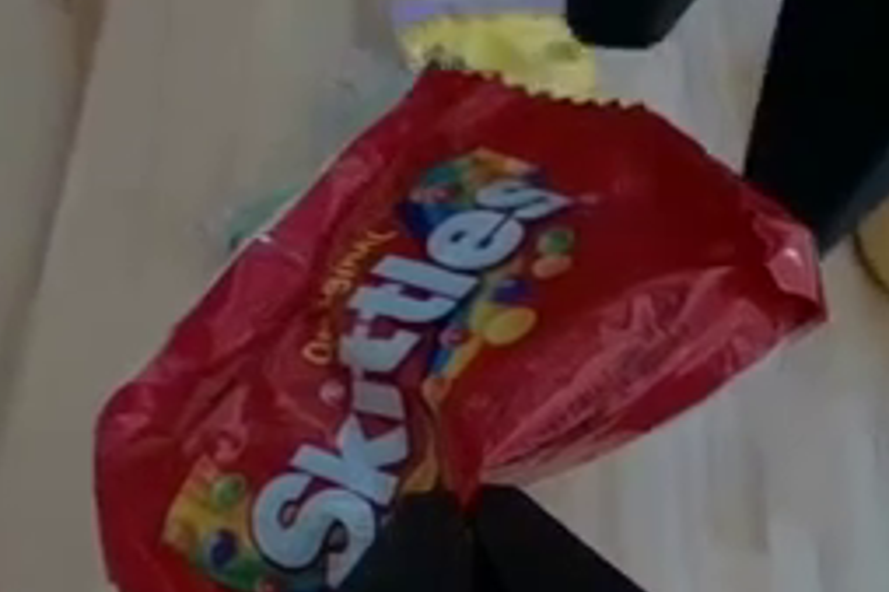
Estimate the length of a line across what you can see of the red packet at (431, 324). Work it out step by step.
Actual size ≈ 7.8 cm
Endpoints: (103, 547), (698, 144)
Apparent size = √((698 − 103)² + (547 − 144)²) = 719 px
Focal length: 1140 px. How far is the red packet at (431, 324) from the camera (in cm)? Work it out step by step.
Depth = focal length × actual size ÷ apparent size = 1140 × 7.8 ÷ 719 = 12.4 cm
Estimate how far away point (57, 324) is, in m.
0.237
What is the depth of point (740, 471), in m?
0.345
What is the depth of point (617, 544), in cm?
30.5
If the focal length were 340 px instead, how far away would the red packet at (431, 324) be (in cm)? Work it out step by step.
Depth = focal length × actual size ÷ apparent size = 340 × 7.8 ÷ 719 = 3.7 cm
